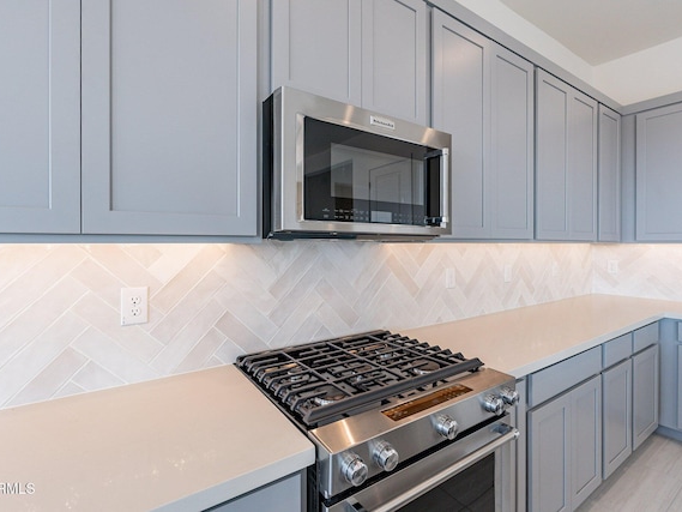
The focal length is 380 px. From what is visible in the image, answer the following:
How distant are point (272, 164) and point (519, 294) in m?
2.09

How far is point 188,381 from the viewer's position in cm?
123

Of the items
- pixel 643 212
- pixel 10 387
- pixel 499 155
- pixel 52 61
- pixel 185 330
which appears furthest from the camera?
pixel 643 212

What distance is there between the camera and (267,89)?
3.82 feet

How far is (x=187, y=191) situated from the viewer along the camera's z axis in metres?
1.01

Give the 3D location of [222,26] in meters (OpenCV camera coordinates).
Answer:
(-0.33, -0.64, 1.06)

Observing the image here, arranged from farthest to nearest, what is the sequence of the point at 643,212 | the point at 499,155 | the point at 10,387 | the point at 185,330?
the point at 643,212
the point at 499,155
the point at 185,330
the point at 10,387

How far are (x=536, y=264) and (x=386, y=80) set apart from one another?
1910mm

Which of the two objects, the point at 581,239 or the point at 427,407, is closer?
the point at 427,407

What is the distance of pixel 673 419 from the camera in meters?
2.60

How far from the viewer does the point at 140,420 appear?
3.18 feet

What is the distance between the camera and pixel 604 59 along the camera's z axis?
3.25 meters

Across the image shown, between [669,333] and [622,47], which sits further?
[622,47]

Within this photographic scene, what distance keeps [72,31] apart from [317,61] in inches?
26.8

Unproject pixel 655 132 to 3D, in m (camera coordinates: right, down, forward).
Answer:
(2.27, -0.89, 2.82)

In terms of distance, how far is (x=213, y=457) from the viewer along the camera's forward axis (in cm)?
80

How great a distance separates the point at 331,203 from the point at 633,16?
9.30 feet

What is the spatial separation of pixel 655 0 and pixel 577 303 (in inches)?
78.9

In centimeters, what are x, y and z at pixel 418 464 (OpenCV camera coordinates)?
(21, 55, 102)

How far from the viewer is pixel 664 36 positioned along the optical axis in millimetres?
2898

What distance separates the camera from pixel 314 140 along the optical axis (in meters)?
1.17

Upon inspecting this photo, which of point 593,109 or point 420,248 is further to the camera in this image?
point 593,109

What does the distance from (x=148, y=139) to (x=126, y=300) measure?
528mm
